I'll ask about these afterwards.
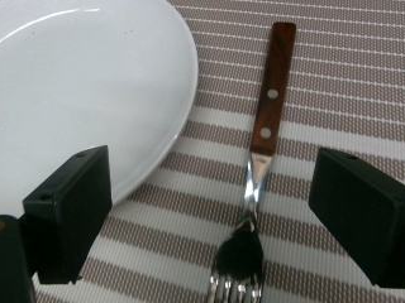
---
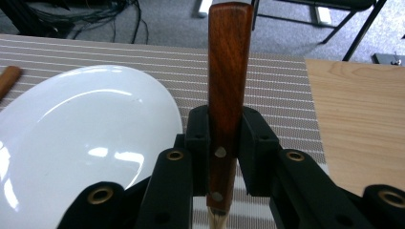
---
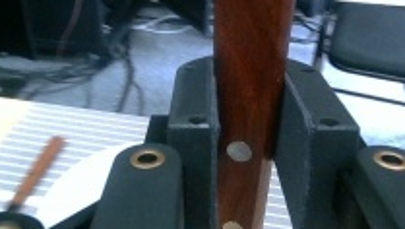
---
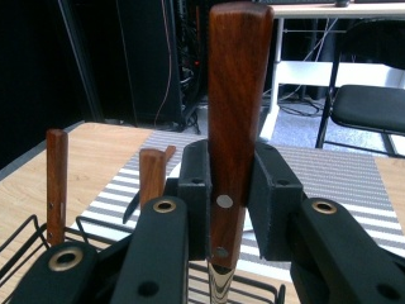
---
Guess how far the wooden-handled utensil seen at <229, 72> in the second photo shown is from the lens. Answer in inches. approx. 3.1 inches
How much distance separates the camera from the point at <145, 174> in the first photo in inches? approx. 5.5 inches
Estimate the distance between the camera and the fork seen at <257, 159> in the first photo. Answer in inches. approx. 6.1 inches
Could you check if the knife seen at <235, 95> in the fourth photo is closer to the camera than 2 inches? no
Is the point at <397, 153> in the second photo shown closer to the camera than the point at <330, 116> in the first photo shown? no
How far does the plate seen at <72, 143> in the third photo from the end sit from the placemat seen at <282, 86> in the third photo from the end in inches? approx. 9.8 inches
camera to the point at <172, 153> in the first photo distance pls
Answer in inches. approx. 6.4 inches
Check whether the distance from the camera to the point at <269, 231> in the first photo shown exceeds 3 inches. yes
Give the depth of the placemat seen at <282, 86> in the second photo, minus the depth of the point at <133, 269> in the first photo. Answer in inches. 4.7 inches
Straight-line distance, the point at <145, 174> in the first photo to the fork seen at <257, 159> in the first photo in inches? approx. 2.4 inches
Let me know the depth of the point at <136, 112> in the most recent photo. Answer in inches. approx. 70.6 inches
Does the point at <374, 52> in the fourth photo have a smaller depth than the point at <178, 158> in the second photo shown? no
